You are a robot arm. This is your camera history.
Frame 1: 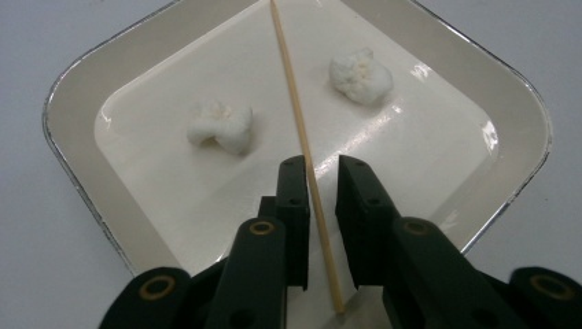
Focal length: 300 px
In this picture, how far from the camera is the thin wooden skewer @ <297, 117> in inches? Around 5.0 inches
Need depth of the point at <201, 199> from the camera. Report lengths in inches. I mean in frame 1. Around 4.5 inches
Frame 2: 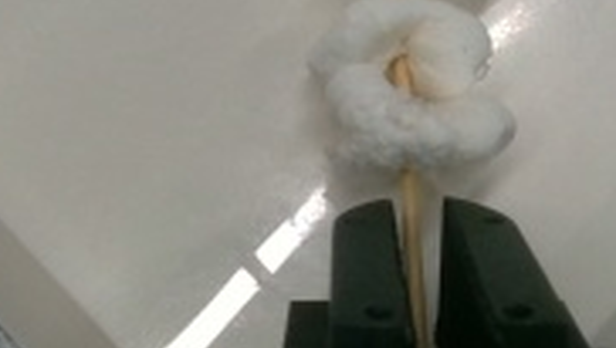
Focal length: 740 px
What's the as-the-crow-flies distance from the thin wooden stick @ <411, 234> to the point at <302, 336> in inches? Around 1.0 inches
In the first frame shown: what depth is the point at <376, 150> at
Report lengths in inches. Around 4.8 inches
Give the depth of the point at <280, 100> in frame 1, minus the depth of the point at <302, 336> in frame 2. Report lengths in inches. 1.9 inches
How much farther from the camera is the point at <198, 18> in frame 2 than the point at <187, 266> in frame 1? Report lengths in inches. 1.0 inches
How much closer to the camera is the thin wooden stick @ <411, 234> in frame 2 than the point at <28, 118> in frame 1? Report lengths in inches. 1.3 inches
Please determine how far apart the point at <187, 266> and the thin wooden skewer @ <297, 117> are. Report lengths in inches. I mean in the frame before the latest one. Around 2.8 inches
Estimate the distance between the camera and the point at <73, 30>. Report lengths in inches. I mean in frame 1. Around 5.9 inches
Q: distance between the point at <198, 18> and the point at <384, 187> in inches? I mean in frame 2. Around 1.8 inches
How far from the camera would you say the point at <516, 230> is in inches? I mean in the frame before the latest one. Around 4.4 inches
